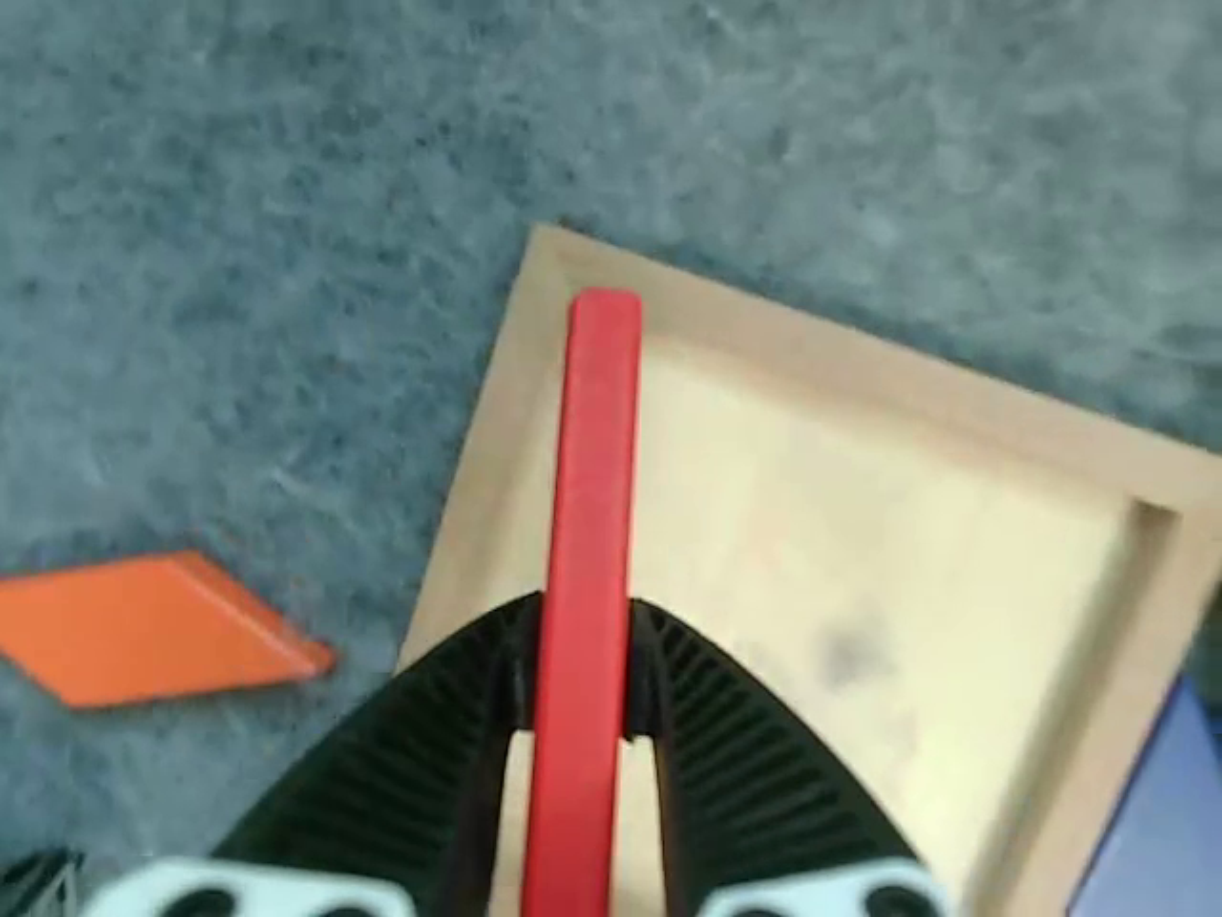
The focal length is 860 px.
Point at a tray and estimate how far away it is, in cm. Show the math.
Pixel: (961, 564)
Endpoints: (460, 464), (1158, 706)
Size in pixels = √((1158 − 460)² + (706 − 464)²) = 739 px
Real size ≈ 12.0 cm
Distance from the camera = focal length × real size ÷ size in pixels = 860 × 12.0 ÷ 739 = 14.0 cm
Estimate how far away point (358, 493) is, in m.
0.156
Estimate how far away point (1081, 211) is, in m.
0.141
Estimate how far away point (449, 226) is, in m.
0.151
